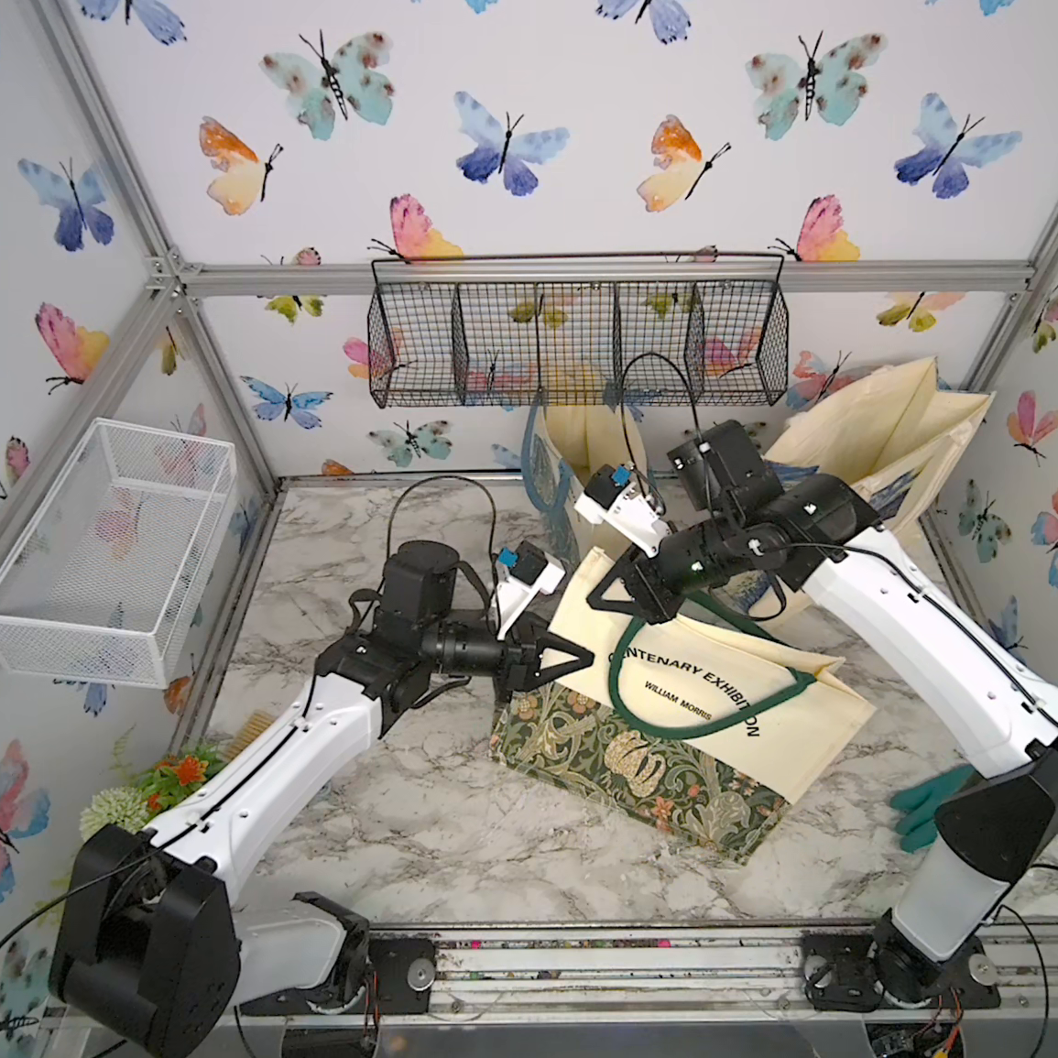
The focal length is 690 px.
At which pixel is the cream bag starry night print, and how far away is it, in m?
(898, 420), 1.072 m
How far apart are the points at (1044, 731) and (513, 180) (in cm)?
82.6
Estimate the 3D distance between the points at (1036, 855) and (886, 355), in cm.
80.7
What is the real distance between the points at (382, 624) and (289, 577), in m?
0.550
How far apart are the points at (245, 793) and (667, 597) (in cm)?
37.4
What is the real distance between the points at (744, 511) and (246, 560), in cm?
94.1
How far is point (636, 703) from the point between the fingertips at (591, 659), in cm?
7.9
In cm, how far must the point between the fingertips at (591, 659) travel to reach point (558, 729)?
8.2
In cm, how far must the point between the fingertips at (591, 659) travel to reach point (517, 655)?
10.3
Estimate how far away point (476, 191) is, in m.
0.890
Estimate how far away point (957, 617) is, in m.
0.483
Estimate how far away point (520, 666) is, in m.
0.651
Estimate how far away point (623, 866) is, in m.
0.833
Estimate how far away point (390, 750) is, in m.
0.921
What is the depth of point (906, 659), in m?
0.488
